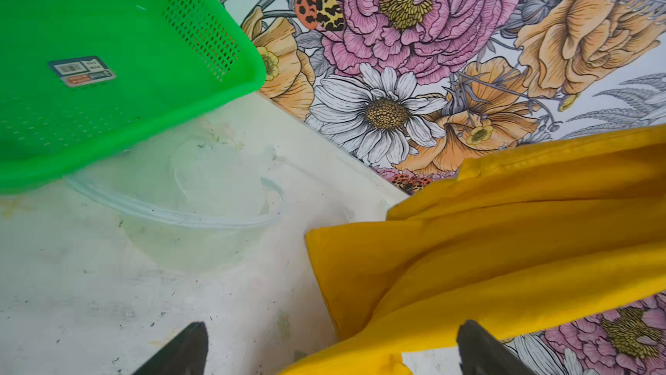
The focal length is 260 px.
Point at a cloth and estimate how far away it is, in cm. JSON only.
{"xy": [563, 229], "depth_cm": 24.6}
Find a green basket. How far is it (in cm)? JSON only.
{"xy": [143, 24], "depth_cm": 40.3}
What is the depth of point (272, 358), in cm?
32.9
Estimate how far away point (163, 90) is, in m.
0.382
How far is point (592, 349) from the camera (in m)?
0.623
